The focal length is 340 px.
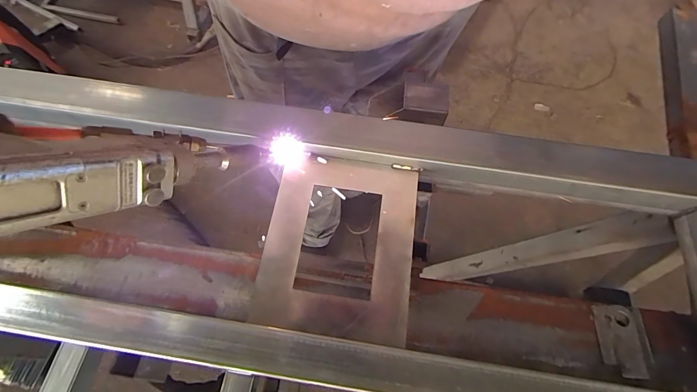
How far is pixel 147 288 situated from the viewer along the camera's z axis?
32.0 centimetres

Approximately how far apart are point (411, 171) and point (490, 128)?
1.155m

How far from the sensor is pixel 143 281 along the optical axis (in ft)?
1.056

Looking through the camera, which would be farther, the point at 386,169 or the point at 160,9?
the point at 160,9

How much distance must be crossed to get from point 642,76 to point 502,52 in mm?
549

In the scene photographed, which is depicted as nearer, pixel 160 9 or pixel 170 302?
pixel 170 302

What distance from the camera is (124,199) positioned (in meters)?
0.189

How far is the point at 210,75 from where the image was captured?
4.448ft

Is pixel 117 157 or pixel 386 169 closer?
pixel 117 157

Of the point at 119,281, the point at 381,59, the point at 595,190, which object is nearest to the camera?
the point at 595,190

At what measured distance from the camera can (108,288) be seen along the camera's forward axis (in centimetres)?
32.1

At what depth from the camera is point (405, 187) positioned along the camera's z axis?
0.303m

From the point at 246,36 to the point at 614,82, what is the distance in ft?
5.133

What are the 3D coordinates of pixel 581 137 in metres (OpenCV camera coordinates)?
(0.899, -0.227, 1.321)

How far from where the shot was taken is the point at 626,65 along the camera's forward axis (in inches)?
55.85

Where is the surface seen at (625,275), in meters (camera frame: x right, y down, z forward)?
(0.524, 0.151, 0.648)

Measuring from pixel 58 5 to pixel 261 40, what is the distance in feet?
5.431

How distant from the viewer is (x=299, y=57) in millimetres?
486

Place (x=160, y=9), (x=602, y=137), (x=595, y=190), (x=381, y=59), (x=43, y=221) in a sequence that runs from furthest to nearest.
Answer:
(x=160, y=9)
(x=602, y=137)
(x=381, y=59)
(x=595, y=190)
(x=43, y=221)

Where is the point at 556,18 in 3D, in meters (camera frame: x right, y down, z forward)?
(0.945, -0.807, 1.558)

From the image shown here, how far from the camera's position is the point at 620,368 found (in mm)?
296

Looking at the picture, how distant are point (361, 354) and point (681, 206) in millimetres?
311

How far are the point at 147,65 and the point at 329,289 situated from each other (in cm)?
149.2
